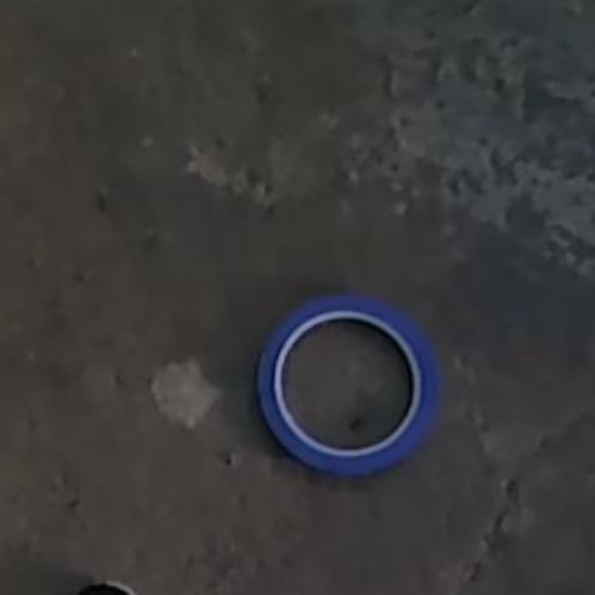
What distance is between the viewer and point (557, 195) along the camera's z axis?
2.297 feet

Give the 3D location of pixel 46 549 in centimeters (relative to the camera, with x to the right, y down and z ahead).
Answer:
(-13.6, 13.7, 61.0)

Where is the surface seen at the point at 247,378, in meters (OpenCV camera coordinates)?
(-0.028, 0.046, 0.649)

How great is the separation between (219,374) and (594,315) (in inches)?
8.53

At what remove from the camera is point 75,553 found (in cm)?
61.0

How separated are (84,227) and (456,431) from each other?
24.3 centimetres

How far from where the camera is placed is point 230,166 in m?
0.686

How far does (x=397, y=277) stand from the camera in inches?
26.70

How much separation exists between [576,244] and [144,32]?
0.932ft

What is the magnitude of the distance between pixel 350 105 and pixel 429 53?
0.061 meters

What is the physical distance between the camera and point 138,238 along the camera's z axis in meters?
0.671

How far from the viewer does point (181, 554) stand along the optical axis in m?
0.617

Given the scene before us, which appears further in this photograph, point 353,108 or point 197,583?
point 353,108

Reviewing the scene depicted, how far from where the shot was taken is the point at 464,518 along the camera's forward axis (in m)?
0.636

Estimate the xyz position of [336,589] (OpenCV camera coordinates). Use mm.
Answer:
(22, 159, 621)

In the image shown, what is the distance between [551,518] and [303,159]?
0.250 meters

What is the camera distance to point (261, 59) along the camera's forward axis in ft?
2.318

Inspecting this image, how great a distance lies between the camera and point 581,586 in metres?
0.630

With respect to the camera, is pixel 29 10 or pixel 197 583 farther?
pixel 29 10

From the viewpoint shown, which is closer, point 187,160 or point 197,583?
point 197,583

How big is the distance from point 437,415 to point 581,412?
3.30 inches
